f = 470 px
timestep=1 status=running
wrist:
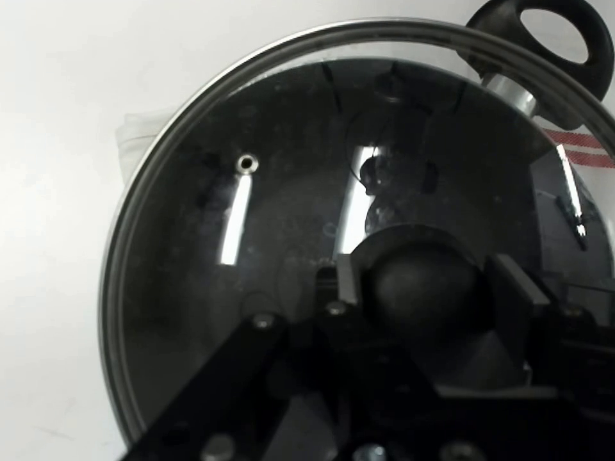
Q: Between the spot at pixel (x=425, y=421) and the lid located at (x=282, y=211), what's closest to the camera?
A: The spot at pixel (x=425, y=421)
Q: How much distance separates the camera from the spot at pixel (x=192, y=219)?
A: About 22.0 centimeters
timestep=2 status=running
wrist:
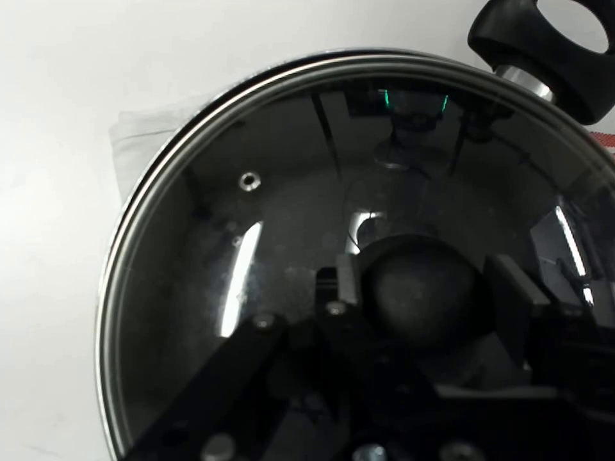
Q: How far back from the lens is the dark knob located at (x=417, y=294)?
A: About 15.6 centimeters
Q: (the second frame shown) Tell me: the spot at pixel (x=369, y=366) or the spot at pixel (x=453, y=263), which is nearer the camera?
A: The spot at pixel (x=369, y=366)
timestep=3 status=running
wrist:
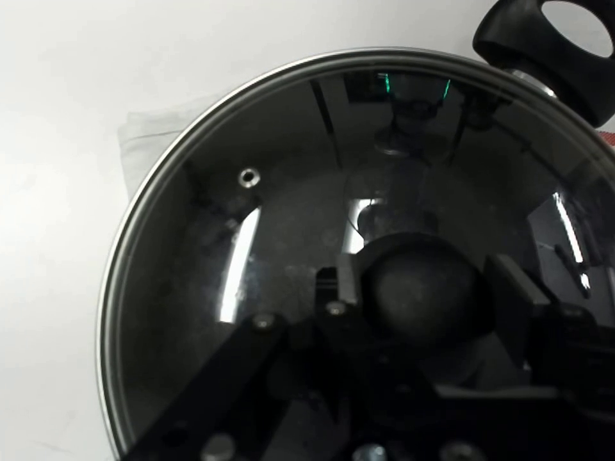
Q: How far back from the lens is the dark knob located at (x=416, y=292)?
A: About 15.7 centimeters
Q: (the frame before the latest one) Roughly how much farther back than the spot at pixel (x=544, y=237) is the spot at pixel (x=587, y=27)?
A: About 13.7 centimeters
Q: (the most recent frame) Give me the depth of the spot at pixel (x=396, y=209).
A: About 22.1 centimeters
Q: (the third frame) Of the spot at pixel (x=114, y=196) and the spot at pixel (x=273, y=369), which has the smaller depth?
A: The spot at pixel (x=273, y=369)
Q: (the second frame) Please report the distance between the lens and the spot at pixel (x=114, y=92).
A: About 33.3 centimeters
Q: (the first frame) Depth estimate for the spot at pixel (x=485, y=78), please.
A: About 22.8 centimeters
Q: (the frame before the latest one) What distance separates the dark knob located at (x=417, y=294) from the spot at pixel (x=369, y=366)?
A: About 6.5 centimeters
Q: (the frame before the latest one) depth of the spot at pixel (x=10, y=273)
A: About 31.4 centimeters
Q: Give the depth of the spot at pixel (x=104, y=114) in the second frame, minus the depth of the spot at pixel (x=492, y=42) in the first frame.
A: 11.2 centimeters
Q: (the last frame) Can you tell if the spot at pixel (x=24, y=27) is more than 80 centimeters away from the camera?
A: Nope
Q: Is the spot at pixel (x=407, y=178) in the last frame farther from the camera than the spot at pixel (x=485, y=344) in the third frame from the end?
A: Yep
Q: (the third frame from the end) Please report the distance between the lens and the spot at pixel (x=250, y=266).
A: About 21.7 centimeters
